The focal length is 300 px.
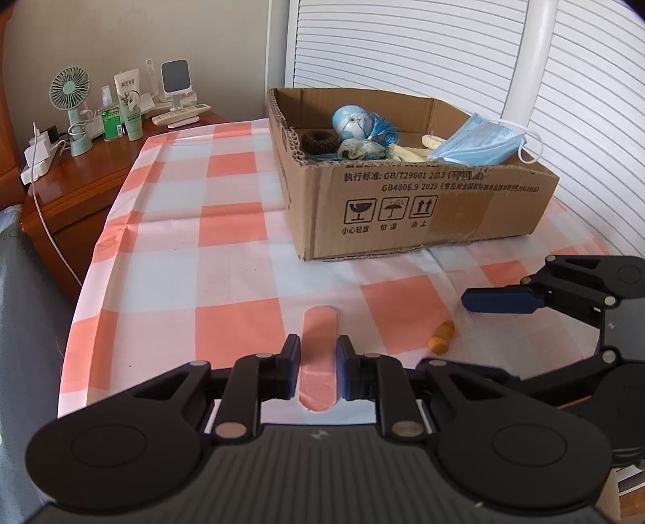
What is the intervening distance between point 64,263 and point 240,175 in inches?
15.62

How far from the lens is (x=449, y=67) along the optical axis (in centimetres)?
46.2

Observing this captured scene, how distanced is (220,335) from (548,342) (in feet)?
0.770

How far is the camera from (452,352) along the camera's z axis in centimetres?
17.1

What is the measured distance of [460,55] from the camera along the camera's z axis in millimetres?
428

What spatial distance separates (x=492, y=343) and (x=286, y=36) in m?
1.031

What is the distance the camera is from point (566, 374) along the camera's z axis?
91 millimetres

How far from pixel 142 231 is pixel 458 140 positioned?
11.50 inches

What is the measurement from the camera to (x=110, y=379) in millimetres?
137

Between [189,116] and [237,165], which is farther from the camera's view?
[189,116]

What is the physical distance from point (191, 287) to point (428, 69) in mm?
621

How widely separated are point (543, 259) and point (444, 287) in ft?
0.461

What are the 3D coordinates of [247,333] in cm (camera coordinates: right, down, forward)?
(-4.3, 3.7, 17.4)

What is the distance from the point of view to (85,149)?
47.4 cm

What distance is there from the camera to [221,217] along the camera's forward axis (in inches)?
9.67

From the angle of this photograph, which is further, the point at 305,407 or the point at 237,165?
the point at 237,165

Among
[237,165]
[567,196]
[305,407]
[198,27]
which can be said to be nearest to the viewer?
[305,407]

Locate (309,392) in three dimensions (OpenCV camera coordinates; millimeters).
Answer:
(-5, 62, 144)

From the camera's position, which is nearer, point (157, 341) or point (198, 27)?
point (157, 341)

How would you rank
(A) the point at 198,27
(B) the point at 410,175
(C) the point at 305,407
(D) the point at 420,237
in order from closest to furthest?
1. (C) the point at 305,407
2. (B) the point at 410,175
3. (D) the point at 420,237
4. (A) the point at 198,27

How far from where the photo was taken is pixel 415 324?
7.31 inches

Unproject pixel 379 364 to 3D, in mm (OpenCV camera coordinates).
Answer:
(21, 33, 101)

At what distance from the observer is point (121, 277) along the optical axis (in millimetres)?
188
